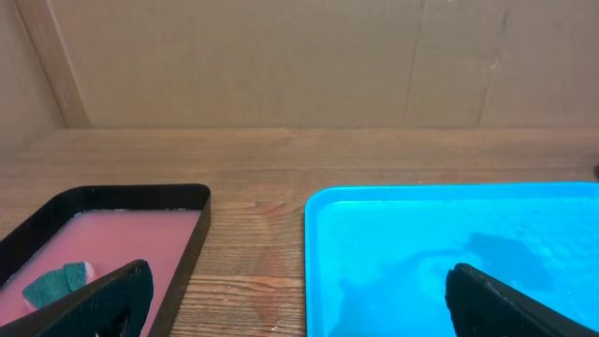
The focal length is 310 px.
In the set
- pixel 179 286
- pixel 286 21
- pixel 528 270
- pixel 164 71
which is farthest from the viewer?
pixel 164 71

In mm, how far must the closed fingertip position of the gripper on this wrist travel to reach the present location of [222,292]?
218

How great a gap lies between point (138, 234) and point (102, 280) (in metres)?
0.30

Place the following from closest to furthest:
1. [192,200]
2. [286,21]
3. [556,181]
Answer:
[192,200], [556,181], [286,21]

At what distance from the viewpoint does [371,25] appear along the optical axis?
0.52m

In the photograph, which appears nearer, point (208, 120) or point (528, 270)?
point (528, 270)

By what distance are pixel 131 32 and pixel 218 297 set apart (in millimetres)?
513

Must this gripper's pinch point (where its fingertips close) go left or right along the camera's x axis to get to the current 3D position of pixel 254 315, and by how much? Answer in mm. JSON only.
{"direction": "left", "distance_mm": 39}

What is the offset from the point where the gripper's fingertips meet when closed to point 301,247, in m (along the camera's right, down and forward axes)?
(0.002, 0.051, 0.236)

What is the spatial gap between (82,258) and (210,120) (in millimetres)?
369

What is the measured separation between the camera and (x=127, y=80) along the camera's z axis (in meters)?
0.60

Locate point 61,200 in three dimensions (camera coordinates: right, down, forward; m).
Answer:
(-0.281, 0.037, 0.354)

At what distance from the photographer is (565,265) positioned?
296 mm

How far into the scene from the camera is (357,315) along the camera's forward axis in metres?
0.26

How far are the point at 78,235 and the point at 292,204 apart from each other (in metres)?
0.25

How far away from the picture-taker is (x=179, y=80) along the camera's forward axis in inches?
23.20

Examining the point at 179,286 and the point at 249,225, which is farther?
the point at 249,225

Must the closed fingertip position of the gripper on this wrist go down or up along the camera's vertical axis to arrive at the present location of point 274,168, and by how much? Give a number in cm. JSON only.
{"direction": "up", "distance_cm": 3.6}

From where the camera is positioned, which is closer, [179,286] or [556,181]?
[179,286]

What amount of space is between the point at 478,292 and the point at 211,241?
307mm

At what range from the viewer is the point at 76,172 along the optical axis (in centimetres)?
48.3

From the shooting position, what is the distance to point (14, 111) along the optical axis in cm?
55.7

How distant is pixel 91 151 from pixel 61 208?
0.763ft

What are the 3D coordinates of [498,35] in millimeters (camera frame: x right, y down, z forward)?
(342, -232, 520)

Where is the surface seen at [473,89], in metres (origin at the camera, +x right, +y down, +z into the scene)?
(0.324, -0.151, 0.567)

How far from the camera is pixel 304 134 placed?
23.08 inches

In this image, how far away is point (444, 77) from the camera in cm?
55.9
